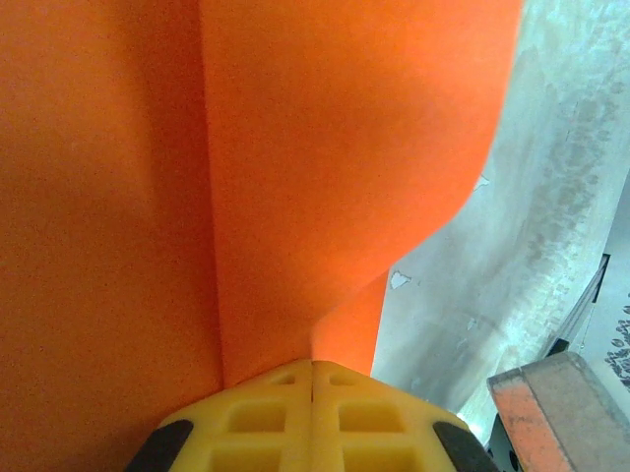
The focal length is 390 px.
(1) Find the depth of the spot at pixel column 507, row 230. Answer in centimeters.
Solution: Approximately 17.8 centimeters.
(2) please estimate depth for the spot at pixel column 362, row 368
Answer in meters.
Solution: 0.112 meters or so.
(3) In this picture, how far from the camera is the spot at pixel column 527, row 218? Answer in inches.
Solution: It's 7.7 inches away.
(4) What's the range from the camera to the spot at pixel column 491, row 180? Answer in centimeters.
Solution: Its depth is about 14.7 centimeters.
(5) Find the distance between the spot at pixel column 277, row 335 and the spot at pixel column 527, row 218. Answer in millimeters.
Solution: Roughly 167 millimeters.
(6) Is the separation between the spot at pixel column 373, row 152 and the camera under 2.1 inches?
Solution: No.
